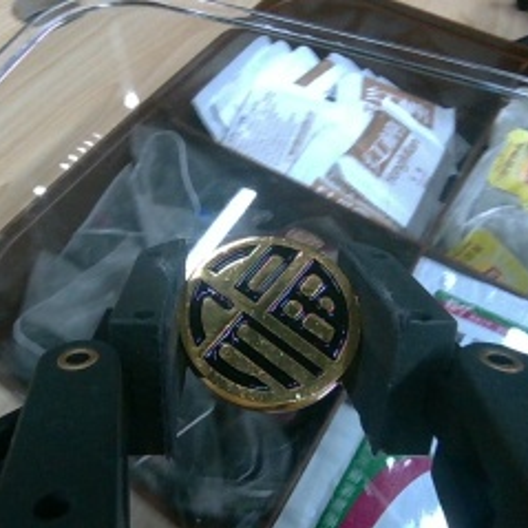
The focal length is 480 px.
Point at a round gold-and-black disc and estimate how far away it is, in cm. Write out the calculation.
Pixel: (270, 308)
Endpoints: (269, 237), (269, 409)
Span in the image = 409 − 237 = 172 px
Actual span ≈ 3.3 cm
Depth = focal length × actual span / span in the image = 480 × 3.3 / 172 = 9.2 cm
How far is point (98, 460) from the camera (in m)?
0.054
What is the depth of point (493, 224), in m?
0.192
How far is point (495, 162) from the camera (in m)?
0.221
